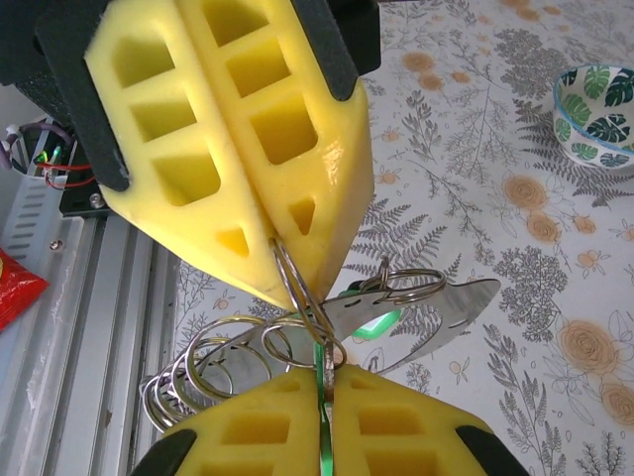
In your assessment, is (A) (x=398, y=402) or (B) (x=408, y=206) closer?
(A) (x=398, y=402)

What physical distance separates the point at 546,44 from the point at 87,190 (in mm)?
567

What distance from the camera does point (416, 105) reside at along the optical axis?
1.411 feet

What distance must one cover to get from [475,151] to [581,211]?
4.41 inches

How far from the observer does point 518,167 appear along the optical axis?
15.07 inches

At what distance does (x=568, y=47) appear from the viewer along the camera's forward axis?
0.493 m

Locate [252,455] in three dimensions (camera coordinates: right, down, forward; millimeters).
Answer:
(-10, 33, 58)

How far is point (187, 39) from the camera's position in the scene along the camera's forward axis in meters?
0.068

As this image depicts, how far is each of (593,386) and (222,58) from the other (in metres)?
0.326

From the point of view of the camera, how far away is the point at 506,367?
279 mm

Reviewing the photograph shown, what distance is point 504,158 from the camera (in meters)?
0.389

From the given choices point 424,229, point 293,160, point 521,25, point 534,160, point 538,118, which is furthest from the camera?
point 521,25

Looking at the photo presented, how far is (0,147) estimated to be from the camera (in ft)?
1.189

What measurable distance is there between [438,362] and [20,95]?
0.519 m

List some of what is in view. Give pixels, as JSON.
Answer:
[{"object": "keys", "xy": [369, 319]}, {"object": "keyring", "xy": [297, 297]}]

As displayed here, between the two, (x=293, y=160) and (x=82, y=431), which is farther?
(x=82, y=431)

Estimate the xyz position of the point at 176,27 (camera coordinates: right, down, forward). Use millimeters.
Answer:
(-25, -37, 68)

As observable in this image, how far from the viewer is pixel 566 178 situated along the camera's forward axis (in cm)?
37.5
